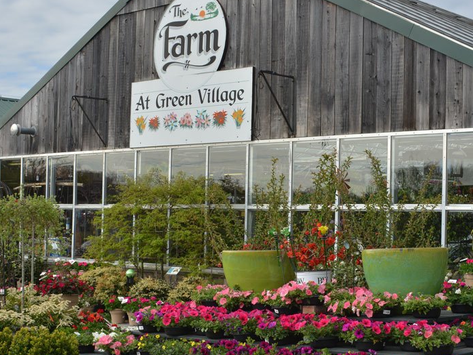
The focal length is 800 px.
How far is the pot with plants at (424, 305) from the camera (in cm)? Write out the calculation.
Endpoints: (401, 306), (447, 304)
True span: about 38.7 cm
Span in pixels = sqrt((447 - 401)^2 + (306 - 304)^2) = 46 px
Depth = focal length * true span / span in pixels = 800 * 38.7 / 46 = 673.0 cm
